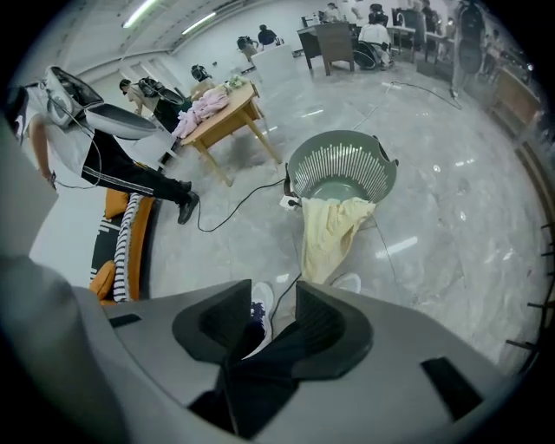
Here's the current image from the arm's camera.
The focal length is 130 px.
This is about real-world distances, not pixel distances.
The segment joining the point at (244, 208) and the point at (359, 130) has a length of nine hundred seventy-eight millimetres.
The segment joining the point at (175, 255) and the point at (303, 101) has a length of one thousand nine hundred ninety-three millimetres.
The segment joining the point at (152, 229) and the point at (278, 112) has a length of two thousand one hundred forty-one millimetres.
The point at (359, 130) sits seven hundred thirty-two millimetres from the camera.
The camera sees the point at (278, 112) at a depth of one thousand one hundred eighty-two millimetres.
